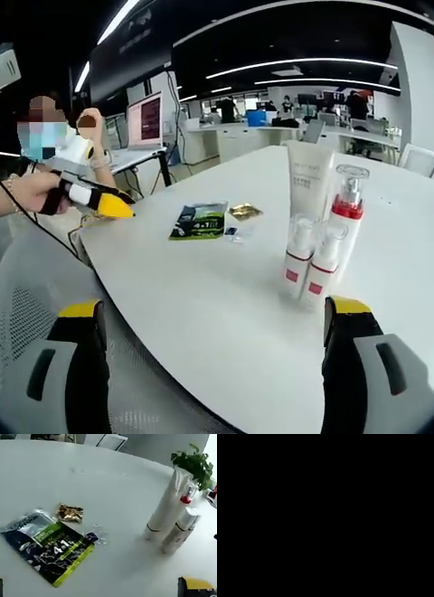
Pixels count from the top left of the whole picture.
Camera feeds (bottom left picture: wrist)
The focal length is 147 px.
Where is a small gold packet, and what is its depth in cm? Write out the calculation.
Position in the image: (70, 513)
Opposite edges: (57, 511), (82, 516)
Apparent span = sqrt((82 - 57)**2 + (516 - 511)**2) = 25 px
Physical span ~ 6.2 cm
Distance from the camera = focal length * physical span / apparent span = 147 * 6.2 / 25 = 36.5 cm
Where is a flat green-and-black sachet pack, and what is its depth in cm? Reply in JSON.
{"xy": [48, 549], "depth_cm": 25.1}
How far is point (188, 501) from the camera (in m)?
0.290
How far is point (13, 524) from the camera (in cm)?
27.4
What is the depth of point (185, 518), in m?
0.258
